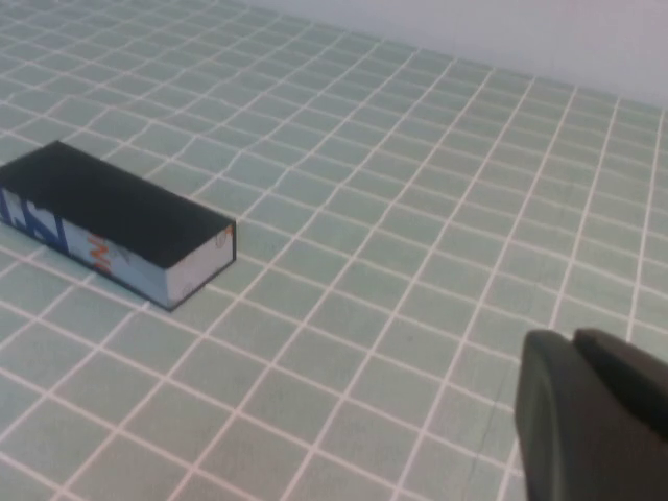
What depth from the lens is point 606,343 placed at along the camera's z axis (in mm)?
107

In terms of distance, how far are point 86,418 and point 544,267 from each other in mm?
364

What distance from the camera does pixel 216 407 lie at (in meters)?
0.387

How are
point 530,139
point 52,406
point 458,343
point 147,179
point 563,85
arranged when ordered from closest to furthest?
point 52,406 → point 458,343 → point 147,179 → point 530,139 → point 563,85

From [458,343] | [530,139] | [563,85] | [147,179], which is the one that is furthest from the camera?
[563,85]

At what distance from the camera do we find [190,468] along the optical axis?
353mm

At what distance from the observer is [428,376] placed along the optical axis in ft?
1.383

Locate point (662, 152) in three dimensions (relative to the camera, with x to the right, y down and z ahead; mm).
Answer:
(364, -123, 705)

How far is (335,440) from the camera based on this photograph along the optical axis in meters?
0.376

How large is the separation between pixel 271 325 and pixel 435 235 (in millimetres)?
182

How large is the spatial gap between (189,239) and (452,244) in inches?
8.86

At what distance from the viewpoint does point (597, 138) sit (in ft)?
2.373

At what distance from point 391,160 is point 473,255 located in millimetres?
163

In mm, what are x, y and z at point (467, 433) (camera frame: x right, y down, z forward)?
(82, 103, 387)

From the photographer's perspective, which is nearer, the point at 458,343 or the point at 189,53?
the point at 458,343

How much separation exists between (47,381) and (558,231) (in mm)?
430

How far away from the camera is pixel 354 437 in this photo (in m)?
0.378

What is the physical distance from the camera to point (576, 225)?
1.899ft

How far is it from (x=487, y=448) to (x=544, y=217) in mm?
275

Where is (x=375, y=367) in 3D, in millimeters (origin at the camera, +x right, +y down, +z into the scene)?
(29, 70, 423)

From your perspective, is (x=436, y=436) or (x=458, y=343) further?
(x=458, y=343)

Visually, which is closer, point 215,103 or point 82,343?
point 82,343

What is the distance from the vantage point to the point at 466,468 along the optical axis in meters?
0.368
